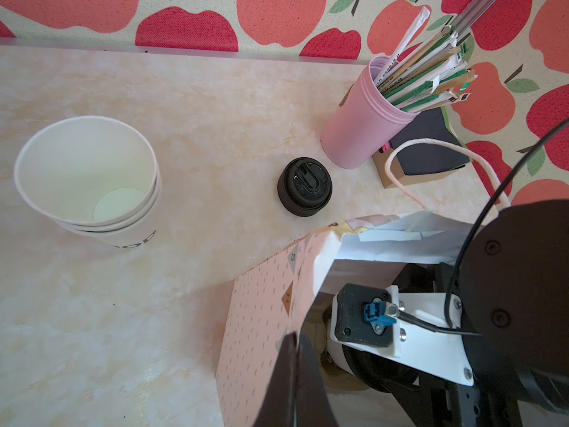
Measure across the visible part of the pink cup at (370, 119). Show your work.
Real size ≈ 10.0 cm
Edges: (347, 95), (389, 140)
Apparent size = sqrt((389 - 347)^2 + (140 - 95)^2) = 62 px
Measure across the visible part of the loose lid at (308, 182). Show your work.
Real size ≈ 9.1 cm
Edges: (282, 203), (326, 169)
Apparent size = sqrt((326 - 282)^2 + (203 - 169)^2) = 56 px
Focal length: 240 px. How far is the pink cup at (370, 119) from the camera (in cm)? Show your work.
Depth = focal length * real size / apparent size = 240 * 10.0 / 62 = 38.7 cm
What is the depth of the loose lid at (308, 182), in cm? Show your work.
Depth = focal length * real size / apparent size = 240 * 9.1 / 56 = 39.0 cm
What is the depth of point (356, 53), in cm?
64.3
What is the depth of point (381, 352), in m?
0.143
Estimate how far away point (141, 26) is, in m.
0.402
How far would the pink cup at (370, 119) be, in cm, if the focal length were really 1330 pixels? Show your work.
Depth = focal length * real size / apparent size = 1330 * 10.0 / 62 = 214.5 cm
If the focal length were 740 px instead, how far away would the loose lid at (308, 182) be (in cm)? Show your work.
Depth = focal length * real size / apparent size = 740 * 9.1 / 56 = 120.2 cm
